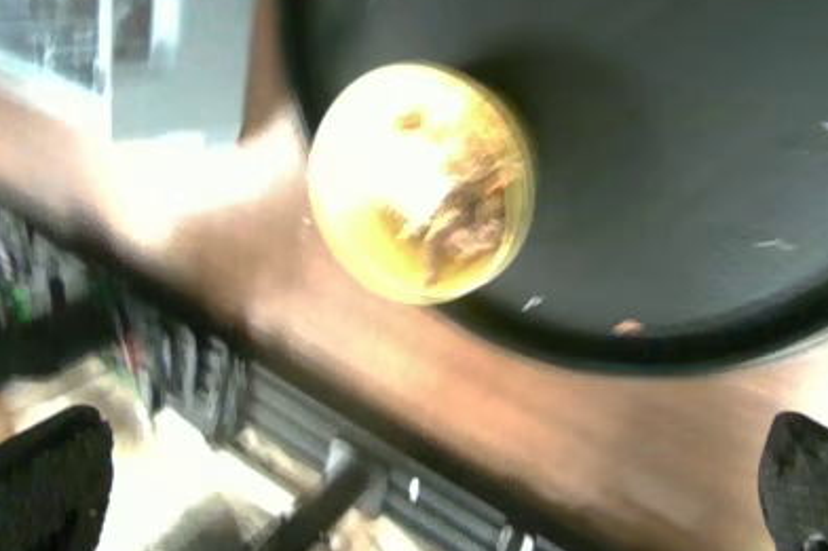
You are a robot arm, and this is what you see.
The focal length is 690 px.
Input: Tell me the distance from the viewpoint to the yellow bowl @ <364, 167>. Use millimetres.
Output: Looks like 397 mm.
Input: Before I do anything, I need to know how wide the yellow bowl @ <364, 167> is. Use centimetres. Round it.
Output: That'd be about 12 cm.
